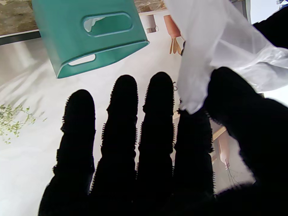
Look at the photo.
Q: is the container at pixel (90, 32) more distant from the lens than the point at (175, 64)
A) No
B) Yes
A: A)
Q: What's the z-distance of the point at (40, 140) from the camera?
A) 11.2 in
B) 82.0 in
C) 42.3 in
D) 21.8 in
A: D)
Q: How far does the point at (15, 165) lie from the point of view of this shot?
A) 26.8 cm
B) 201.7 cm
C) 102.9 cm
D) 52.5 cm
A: D)
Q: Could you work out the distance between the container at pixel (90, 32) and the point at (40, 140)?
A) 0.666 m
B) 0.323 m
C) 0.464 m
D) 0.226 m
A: C)
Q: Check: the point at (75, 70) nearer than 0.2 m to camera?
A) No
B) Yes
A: A)
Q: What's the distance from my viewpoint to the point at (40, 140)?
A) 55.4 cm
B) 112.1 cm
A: A)
